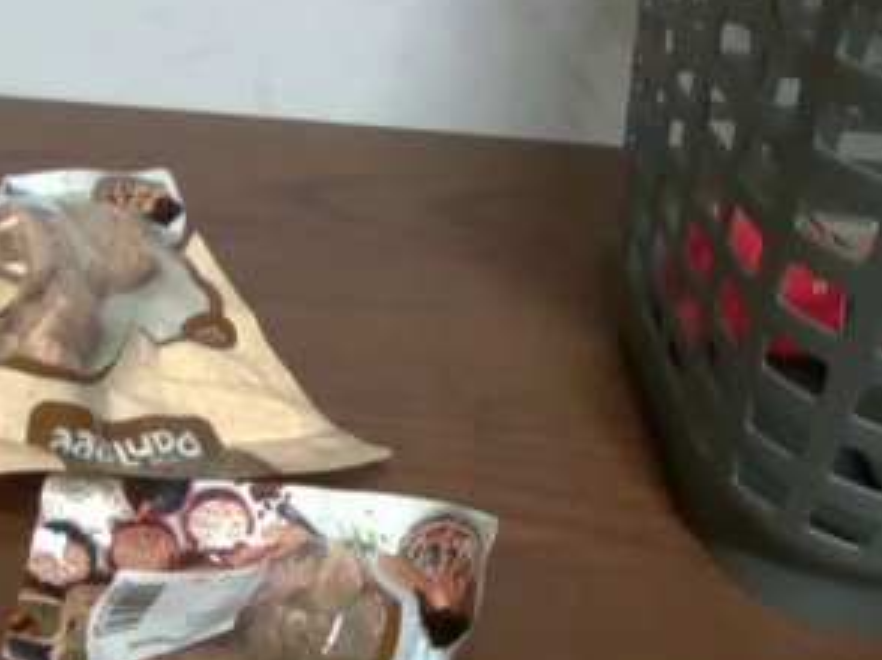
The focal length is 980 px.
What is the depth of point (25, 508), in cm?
32.3
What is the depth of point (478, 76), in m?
0.607
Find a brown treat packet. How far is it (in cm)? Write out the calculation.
Pixel: (247, 613)
Edges: (5, 648), (452, 659)
Span in pixels = sqrt((452 - 5)^2 + (659 - 648)^2) = 447 px
Real span: about 12.2 cm
Depth = focal length * real span / span in pixels = 980 * 12.2 / 447 = 26.7 cm
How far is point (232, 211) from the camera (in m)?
0.511
